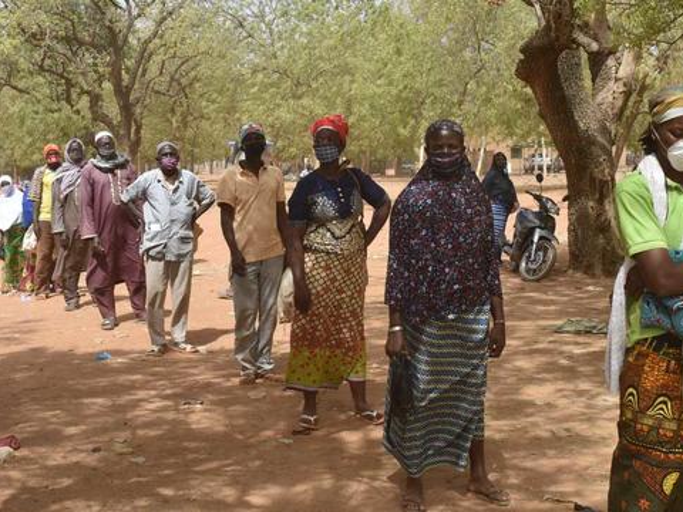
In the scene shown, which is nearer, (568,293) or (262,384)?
(262,384)

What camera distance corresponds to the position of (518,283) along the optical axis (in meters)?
11.8

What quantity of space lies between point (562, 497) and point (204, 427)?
2.33 m

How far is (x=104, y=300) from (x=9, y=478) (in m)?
4.65

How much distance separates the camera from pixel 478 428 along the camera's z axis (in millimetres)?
4229

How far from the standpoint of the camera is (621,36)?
32.8ft

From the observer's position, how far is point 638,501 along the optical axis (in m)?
2.97

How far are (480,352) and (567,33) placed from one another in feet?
19.3

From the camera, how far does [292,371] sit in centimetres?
552

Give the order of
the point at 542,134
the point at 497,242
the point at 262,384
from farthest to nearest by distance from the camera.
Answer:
the point at 542,134 > the point at 262,384 > the point at 497,242

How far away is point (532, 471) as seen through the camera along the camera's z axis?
15.4ft

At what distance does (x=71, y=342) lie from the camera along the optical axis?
8697 mm

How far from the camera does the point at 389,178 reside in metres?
65.5

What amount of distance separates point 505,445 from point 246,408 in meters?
1.81

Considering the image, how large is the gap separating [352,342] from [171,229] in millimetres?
2734

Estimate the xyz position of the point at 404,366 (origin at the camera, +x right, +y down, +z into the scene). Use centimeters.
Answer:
(29, 50, 412)

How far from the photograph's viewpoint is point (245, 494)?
4480 mm

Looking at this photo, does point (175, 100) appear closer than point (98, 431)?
No

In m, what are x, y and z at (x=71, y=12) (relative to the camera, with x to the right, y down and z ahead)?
(-7.97, -7.22, 27.51)

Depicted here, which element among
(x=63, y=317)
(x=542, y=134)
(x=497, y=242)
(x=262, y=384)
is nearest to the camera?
(x=497, y=242)

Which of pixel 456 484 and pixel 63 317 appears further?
pixel 63 317

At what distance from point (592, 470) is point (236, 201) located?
3.10 m

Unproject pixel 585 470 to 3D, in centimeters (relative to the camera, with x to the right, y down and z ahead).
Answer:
(125, 110, 466)
